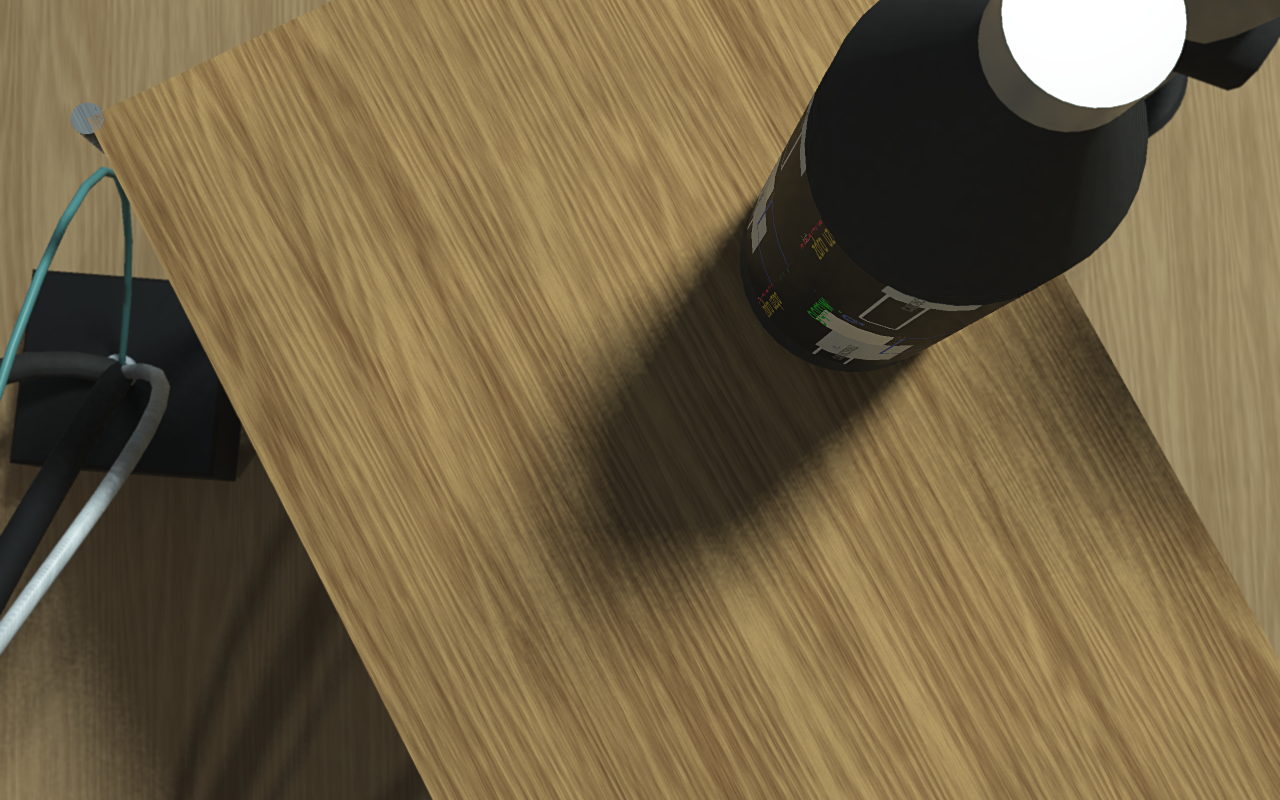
Between the spot at pixel 811,75 and the bottle at 952,169, which is further from where the shot was taken?
Answer: The spot at pixel 811,75.
Between the spot at pixel 708,123 and the spot at pixel 174,318, which is further from where the shot was taken?
Answer: The spot at pixel 174,318.
Between the spot at pixel 1205,53 and the spot at pixel 619,229, which is further from where the shot was taken?
Answer: The spot at pixel 1205,53.
